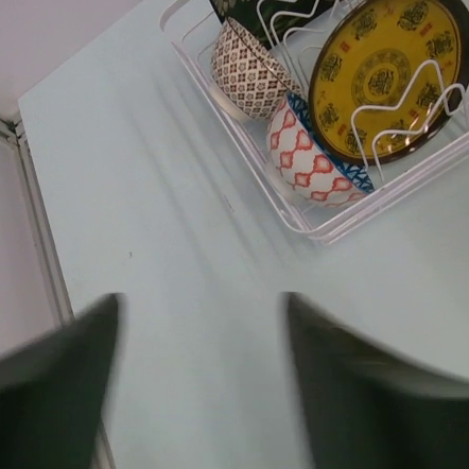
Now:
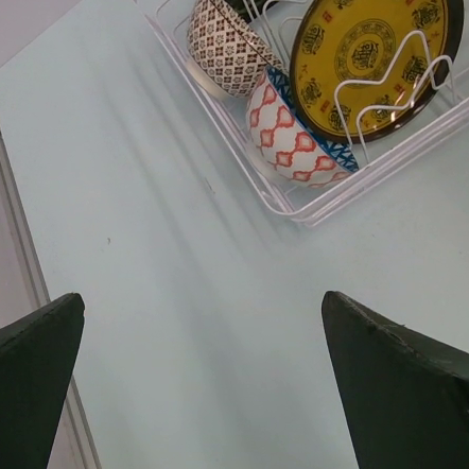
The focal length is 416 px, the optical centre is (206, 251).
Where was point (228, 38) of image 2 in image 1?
[251, 66]
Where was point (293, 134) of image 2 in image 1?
[311, 156]
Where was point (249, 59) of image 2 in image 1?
[270, 85]
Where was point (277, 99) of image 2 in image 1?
[296, 123]
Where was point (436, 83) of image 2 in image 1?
[450, 109]
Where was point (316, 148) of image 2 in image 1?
[333, 169]
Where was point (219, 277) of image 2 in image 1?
[236, 291]
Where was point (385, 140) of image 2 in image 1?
[400, 162]
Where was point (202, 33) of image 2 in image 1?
[225, 60]
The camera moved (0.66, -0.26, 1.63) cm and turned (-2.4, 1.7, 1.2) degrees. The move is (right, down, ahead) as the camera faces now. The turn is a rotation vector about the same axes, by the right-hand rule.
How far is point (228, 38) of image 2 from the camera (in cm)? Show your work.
Match in image 1: (251, 66)
Lens distortion: small
With the camera's turn undone = (251, 66) rotated by (2.4, -1.7, -1.2) degrees = (235, 44)
Shift in x = 235 − 228 = 7 px, too small to triangulate
Depth by eye ≈ 34.9 cm
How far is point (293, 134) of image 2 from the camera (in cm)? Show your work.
Match in image 1: (311, 156)
Lens distortion: small
With the camera's turn undone = (311, 156) rotated by (2.4, -1.7, -1.2) degrees = (297, 136)
Shift in x = 297 − 293 = 4 px, too small to triangulate
Depth by eye ≈ 30.0 cm
